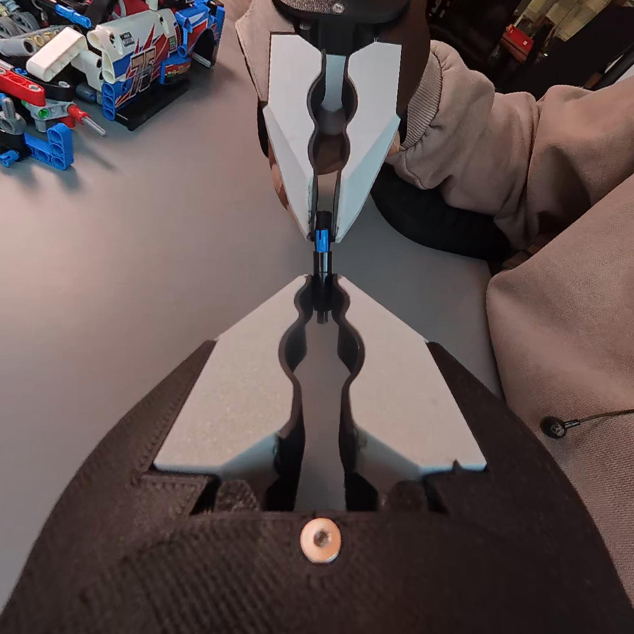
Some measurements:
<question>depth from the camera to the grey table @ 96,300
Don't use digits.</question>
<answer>one hundred fifty-eight millimetres</answer>
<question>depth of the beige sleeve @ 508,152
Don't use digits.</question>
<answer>two hundred ninety-eight millimetres</answer>
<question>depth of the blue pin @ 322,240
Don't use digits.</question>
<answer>one hundred forty millimetres</answer>
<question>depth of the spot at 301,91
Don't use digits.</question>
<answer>one hundred fifty-four millimetres</answer>
